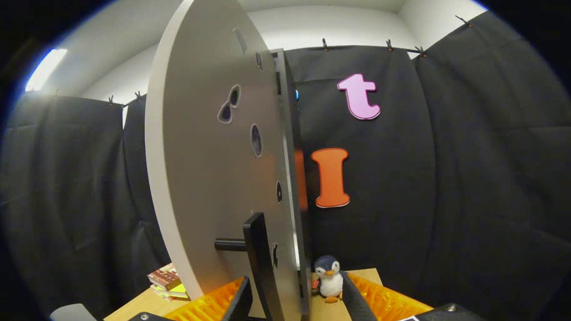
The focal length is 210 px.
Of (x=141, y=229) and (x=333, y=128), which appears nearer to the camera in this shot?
(x=333, y=128)

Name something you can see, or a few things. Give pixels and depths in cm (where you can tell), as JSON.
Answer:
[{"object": "small penguin plush", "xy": [329, 279], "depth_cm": 61.2}, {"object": "shoe cabinet door", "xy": [202, 168]}]

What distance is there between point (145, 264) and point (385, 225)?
4.828ft

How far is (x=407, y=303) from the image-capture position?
70 mm

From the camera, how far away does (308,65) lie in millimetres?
956

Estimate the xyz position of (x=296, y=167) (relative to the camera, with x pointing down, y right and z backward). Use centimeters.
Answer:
(1.6, 2.3, -44.3)

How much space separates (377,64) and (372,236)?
3.269 ft

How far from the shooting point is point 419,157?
81.9 centimetres

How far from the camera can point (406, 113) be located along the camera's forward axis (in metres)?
0.848

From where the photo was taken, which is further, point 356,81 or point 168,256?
point 168,256

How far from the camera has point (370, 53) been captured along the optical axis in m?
0.896

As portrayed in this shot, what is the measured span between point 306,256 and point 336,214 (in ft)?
1.553

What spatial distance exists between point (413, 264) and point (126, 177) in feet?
6.018

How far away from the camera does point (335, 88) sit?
92.2 centimetres

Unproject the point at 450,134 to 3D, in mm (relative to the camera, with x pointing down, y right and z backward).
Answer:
(-185, 763, -727)

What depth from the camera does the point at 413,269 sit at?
0.764 meters

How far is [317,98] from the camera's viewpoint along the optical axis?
934 millimetres

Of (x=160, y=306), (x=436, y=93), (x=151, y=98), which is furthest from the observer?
(x=436, y=93)
